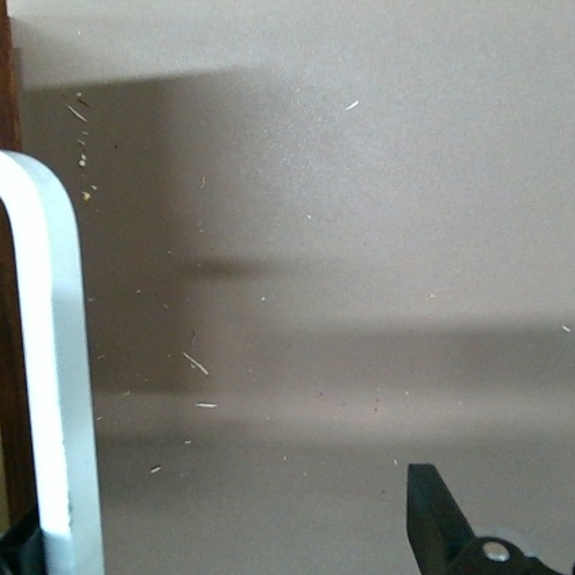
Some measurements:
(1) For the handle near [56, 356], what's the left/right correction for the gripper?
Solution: left 38 millimeters
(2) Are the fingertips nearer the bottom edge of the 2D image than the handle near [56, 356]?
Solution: yes
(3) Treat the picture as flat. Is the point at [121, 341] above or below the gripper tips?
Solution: above
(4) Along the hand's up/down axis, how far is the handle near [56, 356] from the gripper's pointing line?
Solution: up 51 millimeters
